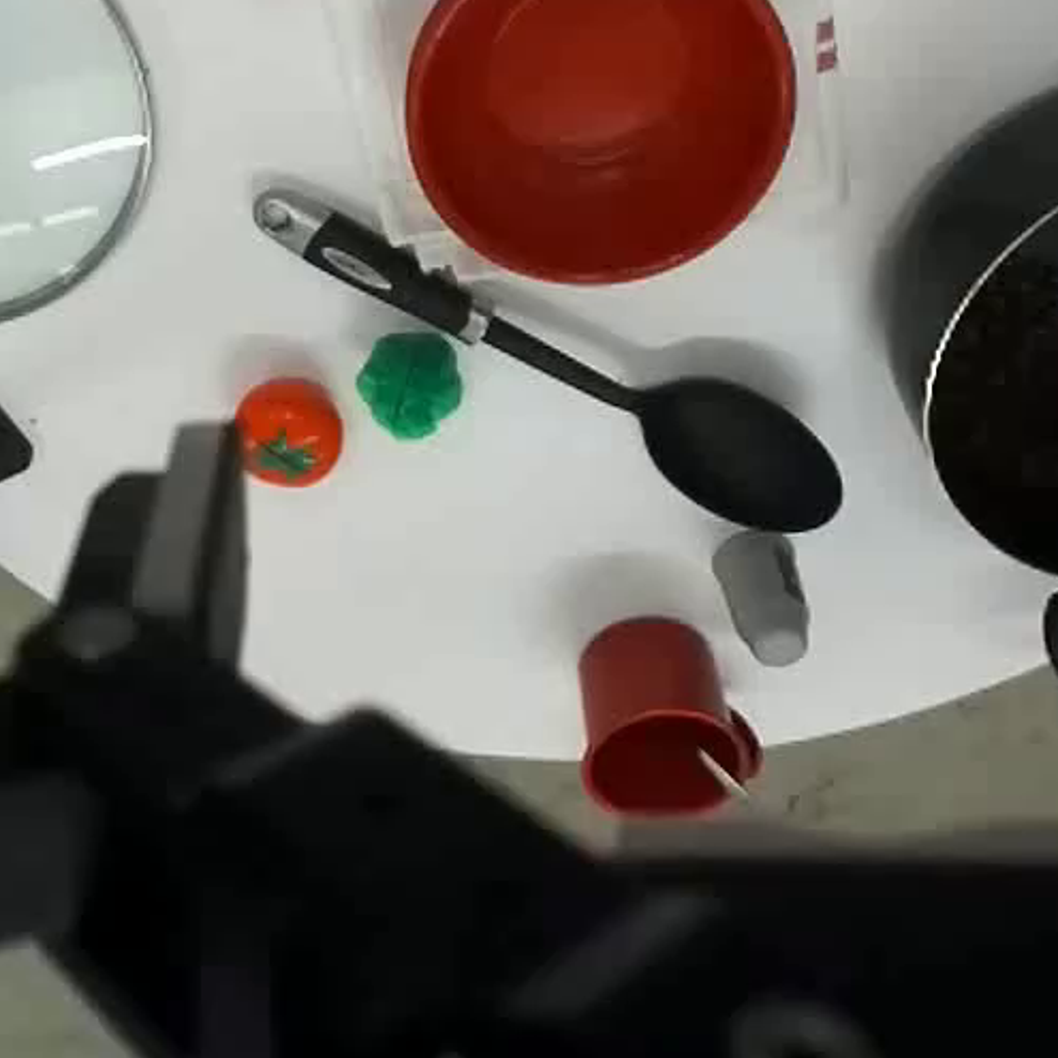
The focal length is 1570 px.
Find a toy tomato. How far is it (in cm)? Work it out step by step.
Location: (287, 428)
Edges: (290, 377), (290, 486)
Span in pixels = 486 − 377 = 109 px
Actual span ≈ 5.6 cm
Distance = focal length × actual span / span in pixels = 1570 × 5.6 / 109 = 80.7 cm
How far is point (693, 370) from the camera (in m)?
0.822
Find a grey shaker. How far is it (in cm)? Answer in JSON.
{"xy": [764, 597], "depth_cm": 83.9}
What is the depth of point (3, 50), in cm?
72.1
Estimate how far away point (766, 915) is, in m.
0.090
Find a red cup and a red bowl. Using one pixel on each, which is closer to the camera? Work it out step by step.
Red cup: at (657, 708), depth ≈ 83.6 cm
Red bowl: at (605, 95), depth ≈ 71.1 cm
Depths: 71.1 < 83.6
Closer: red bowl
